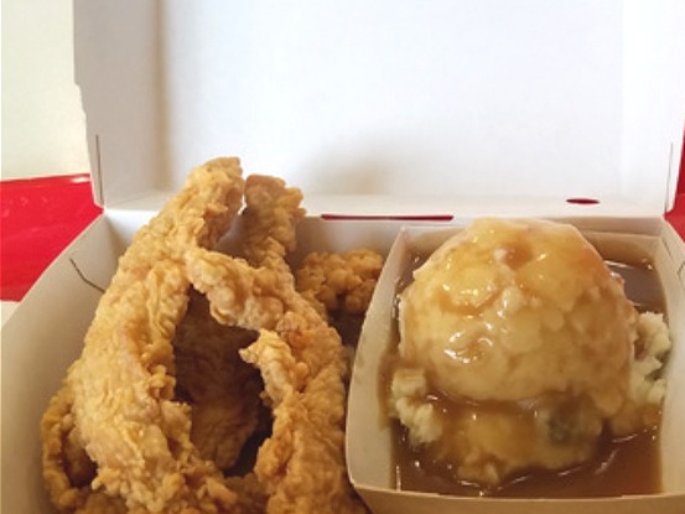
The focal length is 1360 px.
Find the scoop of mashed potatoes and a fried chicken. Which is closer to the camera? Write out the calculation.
Scoop of mashed potatoes: at (522, 353), depth ≈ 35.8 cm
Fried chicken: at (340, 280), depth ≈ 42.2 cm
Compare the depths: 35.8 < 42.2
Answer: scoop of mashed potatoes
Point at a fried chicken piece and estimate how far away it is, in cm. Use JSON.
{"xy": [140, 372], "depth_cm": 34.9}
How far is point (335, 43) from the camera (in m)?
0.484
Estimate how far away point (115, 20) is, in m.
0.471
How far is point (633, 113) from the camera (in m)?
0.473
